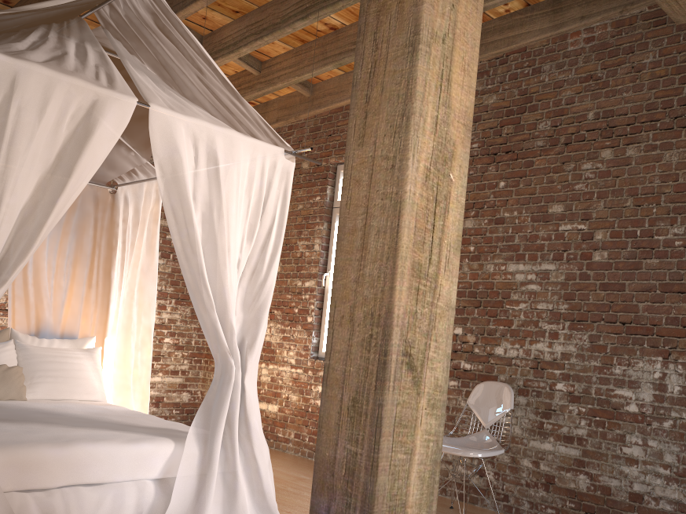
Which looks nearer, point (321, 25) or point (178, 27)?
point (178, 27)

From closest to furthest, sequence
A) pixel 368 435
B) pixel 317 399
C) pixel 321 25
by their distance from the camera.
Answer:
pixel 368 435 < pixel 321 25 < pixel 317 399

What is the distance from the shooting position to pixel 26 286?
202 inches

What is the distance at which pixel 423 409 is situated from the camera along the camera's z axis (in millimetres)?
2067

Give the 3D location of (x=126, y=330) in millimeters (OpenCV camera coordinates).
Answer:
(-1549, 536, 5087)

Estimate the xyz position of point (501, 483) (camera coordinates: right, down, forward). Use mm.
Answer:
(1093, 1551, 4584)

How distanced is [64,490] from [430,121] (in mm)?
2359

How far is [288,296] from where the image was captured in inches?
260

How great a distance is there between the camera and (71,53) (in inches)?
136

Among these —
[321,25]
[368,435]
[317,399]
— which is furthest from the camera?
[317,399]

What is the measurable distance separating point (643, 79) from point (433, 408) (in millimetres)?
3165

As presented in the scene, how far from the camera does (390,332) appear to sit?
1.99m

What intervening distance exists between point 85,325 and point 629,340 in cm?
393

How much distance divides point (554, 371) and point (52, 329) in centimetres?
360

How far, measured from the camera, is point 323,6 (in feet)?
15.8

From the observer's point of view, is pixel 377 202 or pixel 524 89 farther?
pixel 524 89

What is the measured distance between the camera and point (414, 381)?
2.04 metres

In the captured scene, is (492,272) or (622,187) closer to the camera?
(622,187)

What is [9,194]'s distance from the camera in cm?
292

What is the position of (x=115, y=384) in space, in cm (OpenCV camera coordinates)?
(-164, 92, 509)

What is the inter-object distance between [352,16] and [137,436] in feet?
11.3

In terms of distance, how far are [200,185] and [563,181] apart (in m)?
2.44

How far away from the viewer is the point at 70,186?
10.1 feet
